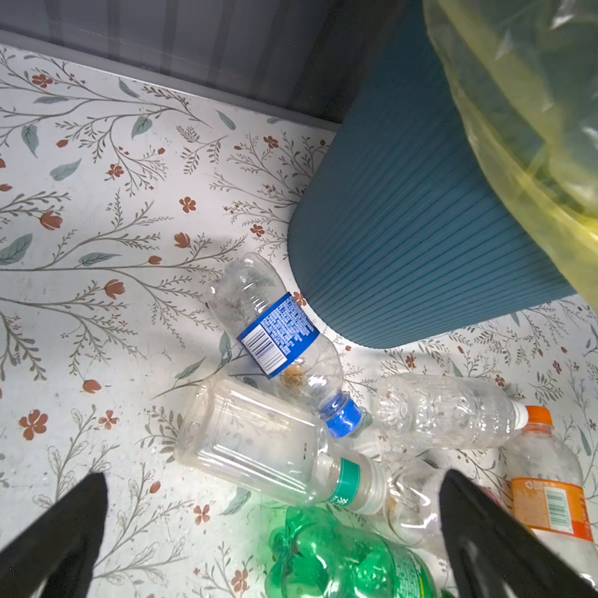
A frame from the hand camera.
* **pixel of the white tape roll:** No white tape roll in view
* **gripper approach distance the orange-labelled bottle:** 13.2 cm
